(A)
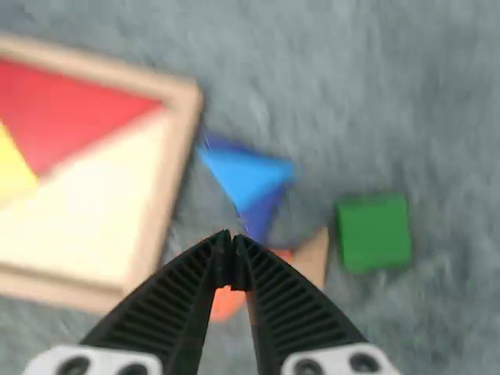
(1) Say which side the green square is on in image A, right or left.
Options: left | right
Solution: right
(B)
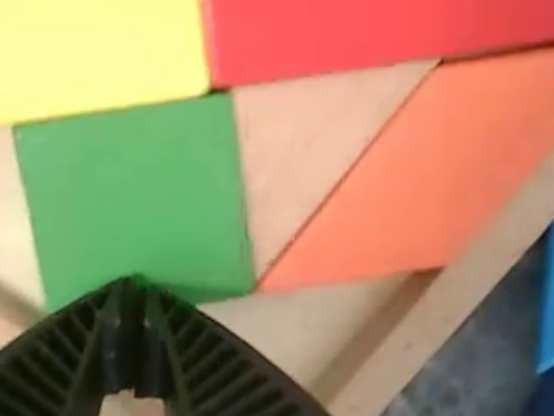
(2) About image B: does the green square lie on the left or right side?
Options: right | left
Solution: left
